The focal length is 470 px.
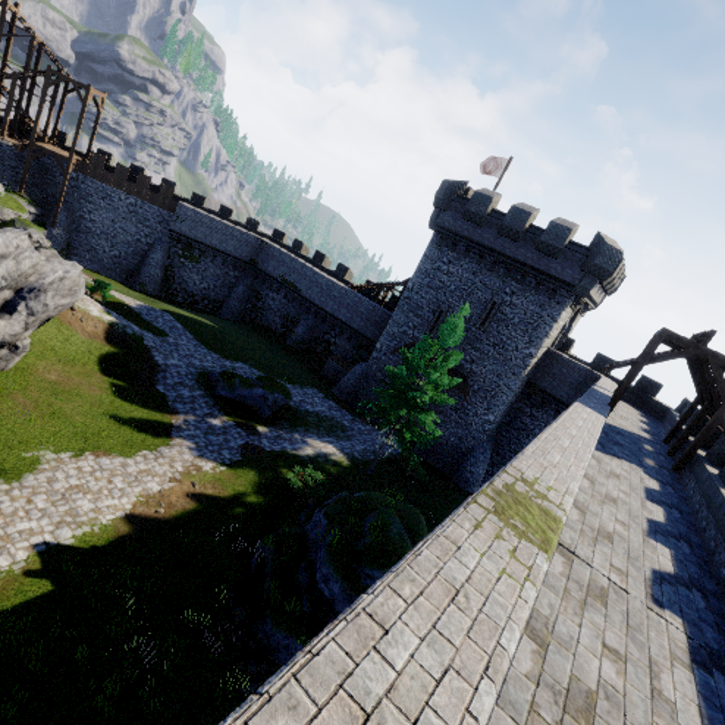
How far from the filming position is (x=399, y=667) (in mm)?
2831

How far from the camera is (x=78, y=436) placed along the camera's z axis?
1810 cm

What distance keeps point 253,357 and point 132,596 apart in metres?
21.9

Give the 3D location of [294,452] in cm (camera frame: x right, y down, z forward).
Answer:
(-367, 478, 2475)

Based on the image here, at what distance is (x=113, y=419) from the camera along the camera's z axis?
66.2ft

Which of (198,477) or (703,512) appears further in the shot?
(198,477)

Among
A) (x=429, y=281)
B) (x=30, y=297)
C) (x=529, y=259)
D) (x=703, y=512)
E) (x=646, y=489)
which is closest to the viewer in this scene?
(x=703, y=512)

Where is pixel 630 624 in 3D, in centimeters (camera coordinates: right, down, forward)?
(363, 357, 667)

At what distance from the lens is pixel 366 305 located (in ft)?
127

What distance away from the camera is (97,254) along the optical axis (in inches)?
1643

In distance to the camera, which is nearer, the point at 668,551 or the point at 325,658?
the point at 325,658

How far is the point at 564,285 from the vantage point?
28357 millimetres

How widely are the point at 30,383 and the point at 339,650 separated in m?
21.0

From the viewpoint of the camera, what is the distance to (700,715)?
5614 mm

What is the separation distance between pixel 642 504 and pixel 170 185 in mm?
45798

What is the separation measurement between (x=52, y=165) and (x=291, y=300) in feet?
76.3

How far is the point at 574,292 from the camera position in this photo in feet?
91.8

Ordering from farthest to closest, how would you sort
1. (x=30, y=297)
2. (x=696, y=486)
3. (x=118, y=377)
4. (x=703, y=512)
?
(x=118, y=377) → (x=30, y=297) → (x=696, y=486) → (x=703, y=512)

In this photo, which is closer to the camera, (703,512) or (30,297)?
(703,512)

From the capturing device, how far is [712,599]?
28.7 ft

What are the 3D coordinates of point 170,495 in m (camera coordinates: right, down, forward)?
(-7.54, 5.20, 17.96)

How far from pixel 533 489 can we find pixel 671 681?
2.60 meters

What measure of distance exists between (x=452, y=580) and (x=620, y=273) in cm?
3283
